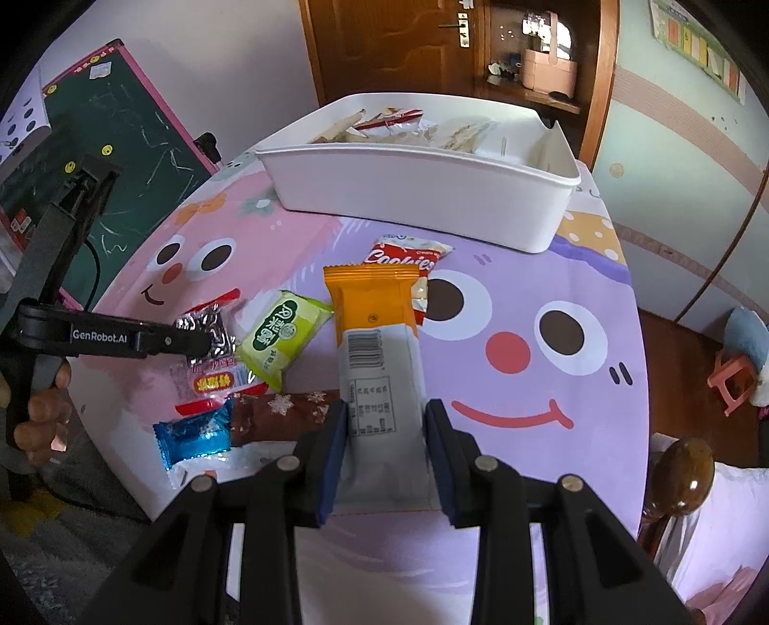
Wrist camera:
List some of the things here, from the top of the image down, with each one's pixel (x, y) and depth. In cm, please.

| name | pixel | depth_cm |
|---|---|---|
| red and clear snack packet | [392, 121] | 30.9 |
| white plastic bin | [519, 202] | 19.7 |
| red and clear snack packet | [389, 249] | 23.4 |
| green snack packet | [282, 330] | 19.6 |
| red and clear snack packet | [204, 384] | 18.1 |

